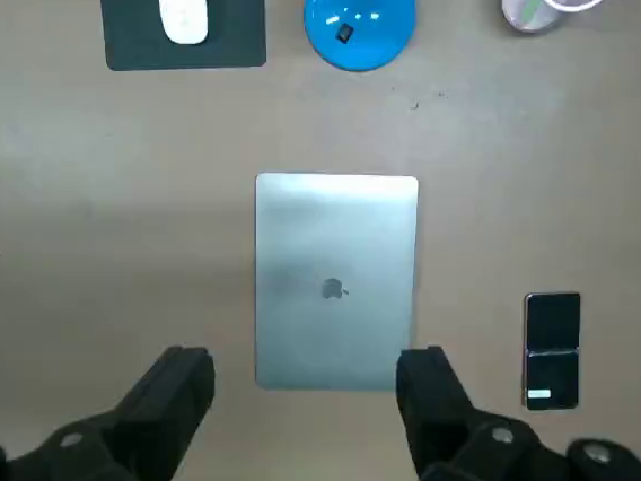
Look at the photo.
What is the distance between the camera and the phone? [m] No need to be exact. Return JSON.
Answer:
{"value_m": 0.60}
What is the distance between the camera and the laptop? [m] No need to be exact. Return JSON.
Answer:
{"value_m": 0.59}
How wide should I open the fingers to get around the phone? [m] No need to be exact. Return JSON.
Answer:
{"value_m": 0.08}
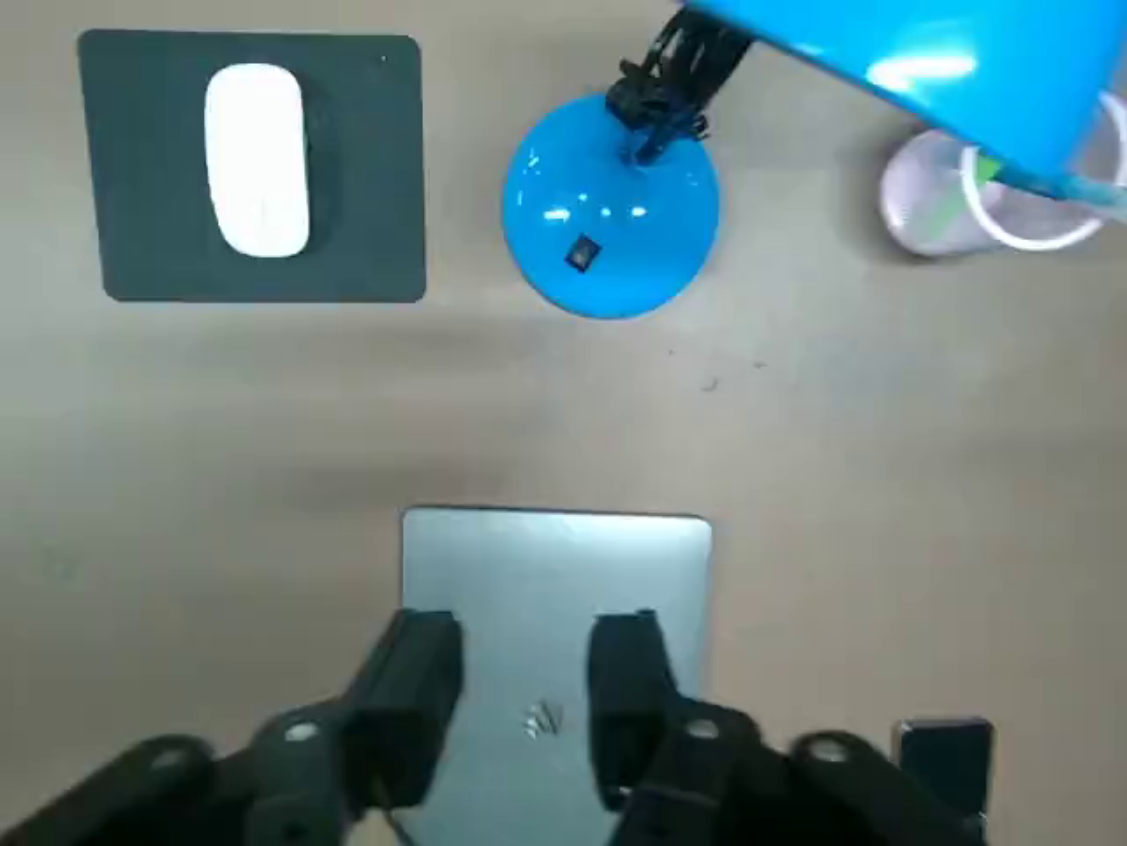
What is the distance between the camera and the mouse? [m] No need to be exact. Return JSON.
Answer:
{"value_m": 0.40}
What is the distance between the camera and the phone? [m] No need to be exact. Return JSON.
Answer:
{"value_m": 0.51}
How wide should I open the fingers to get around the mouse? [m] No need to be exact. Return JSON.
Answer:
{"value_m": 0.06}
